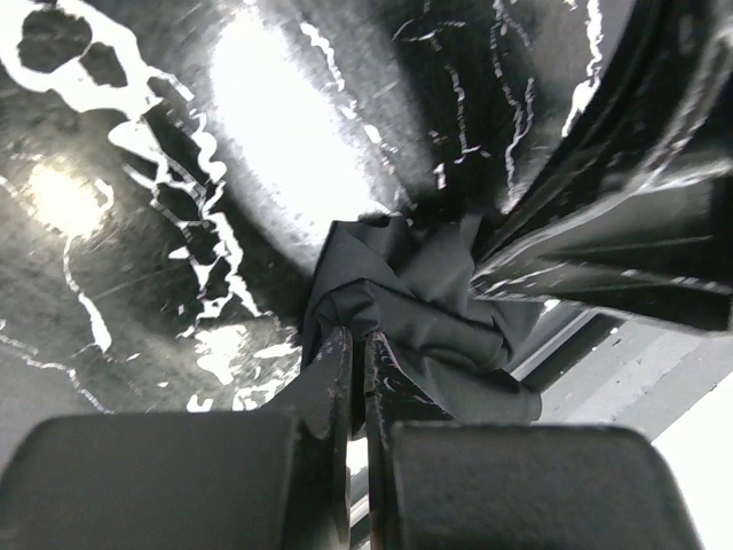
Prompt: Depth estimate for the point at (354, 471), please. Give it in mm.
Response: Around 200 millimetres

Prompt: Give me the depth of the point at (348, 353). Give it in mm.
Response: Around 118 millimetres

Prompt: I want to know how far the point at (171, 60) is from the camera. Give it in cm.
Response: Around 11.0 centimetres

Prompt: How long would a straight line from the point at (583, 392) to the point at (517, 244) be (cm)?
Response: Around 14.5 centimetres

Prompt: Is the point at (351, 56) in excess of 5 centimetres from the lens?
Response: Yes

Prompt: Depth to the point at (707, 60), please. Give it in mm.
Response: Around 67 millimetres

